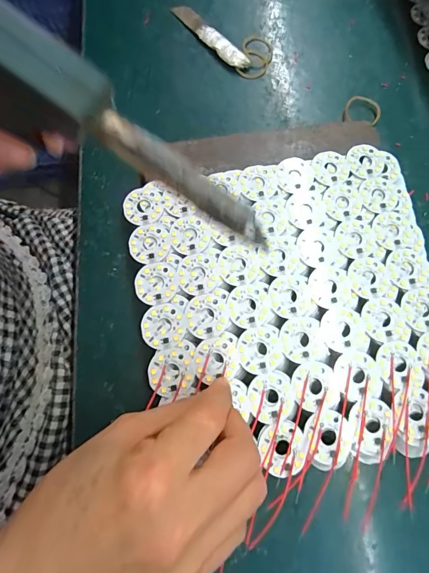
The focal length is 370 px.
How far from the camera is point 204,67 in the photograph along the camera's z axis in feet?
1.081

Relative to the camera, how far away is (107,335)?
0.297 metres

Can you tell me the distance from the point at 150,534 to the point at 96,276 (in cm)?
17.8

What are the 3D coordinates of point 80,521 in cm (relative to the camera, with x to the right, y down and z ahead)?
(-5.8, 10.0, 18.9)

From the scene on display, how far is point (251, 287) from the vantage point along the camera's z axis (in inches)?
11.01

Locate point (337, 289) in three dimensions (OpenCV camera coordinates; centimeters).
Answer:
(9.2, 0.0, 27.8)

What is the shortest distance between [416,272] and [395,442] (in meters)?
0.117

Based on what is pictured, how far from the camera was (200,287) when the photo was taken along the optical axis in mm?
280

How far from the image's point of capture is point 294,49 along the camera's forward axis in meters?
0.329

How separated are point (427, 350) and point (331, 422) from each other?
0.086 m

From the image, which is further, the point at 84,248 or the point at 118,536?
the point at 84,248

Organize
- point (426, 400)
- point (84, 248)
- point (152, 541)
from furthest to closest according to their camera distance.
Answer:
point (84, 248) > point (426, 400) > point (152, 541)

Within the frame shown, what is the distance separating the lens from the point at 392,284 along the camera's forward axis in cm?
27.8

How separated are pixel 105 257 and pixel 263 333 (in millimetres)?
138

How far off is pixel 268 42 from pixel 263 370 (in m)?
0.303

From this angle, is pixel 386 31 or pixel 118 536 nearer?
pixel 118 536

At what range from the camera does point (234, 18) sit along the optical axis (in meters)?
0.335

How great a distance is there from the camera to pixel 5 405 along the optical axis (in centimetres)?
30.0

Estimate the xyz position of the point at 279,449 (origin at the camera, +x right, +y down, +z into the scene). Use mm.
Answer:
(43, 102, 266)

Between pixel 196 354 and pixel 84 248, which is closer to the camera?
pixel 196 354

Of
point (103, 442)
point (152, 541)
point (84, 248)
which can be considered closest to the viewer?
point (152, 541)

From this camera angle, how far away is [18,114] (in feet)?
0.548

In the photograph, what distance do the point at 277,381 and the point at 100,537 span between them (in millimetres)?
132
